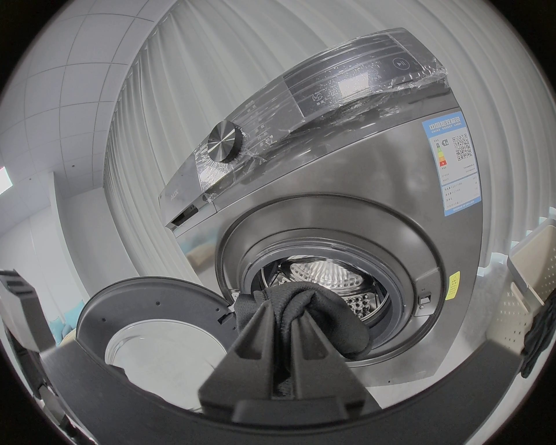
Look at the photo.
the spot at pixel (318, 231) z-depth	0.205 m
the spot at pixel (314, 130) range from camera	0.148 m
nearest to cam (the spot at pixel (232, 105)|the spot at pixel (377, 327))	the spot at pixel (377, 327)
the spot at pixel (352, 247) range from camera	0.192 m
